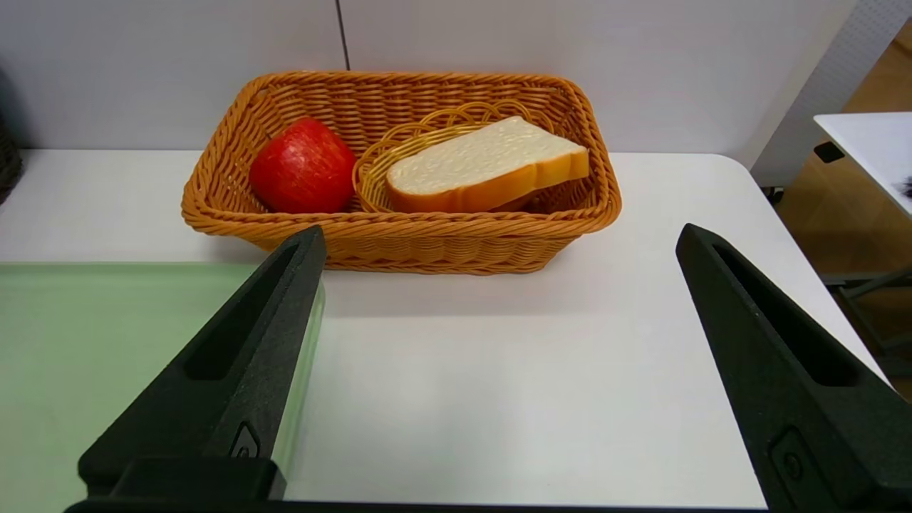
1. Compare the orange basket at (x=428, y=242) with the small yellow wicker dish at (x=399, y=149): which one is closer to the camera?
The orange basket
2. I'd like the real length of the orange basket at (x=428, y=242), please. Round it.
30cm
3. Find the real distance, not the image one, between the small yellow wicker dish at (x=399, y=149) and the orange basket at (x=428, y=242). Round it.
11cm
